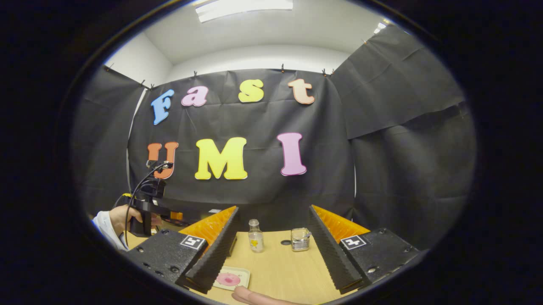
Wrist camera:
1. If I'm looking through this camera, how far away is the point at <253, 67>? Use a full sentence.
From where the picture was taken, the point at <253, 67> is about 1110 millimeters away.
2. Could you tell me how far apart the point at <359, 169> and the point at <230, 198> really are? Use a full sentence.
Measured in 3D, the distance from the point at <359, 169> to the point at <230, 198> is 846 millimeters.
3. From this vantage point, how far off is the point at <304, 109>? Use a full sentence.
The range from the camera to the point at <304, 109> is 919 millimeters.
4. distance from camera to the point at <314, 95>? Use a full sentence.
The point at <314, 95> lies at roughly 950 millimeters from the camera.
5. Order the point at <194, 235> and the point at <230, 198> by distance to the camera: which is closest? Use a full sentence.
Between the point at <194, 235> and the point at <230, 198>, the one closer to the camera is the point at <194, 235>.
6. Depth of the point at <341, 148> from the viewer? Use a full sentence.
The point at <341, 148> appears at a camera distance of 849 millimeters.
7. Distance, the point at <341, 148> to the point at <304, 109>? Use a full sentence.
As the crow flies, the point at <341, 148> to the point at <304, 109> is 411 millimeters.
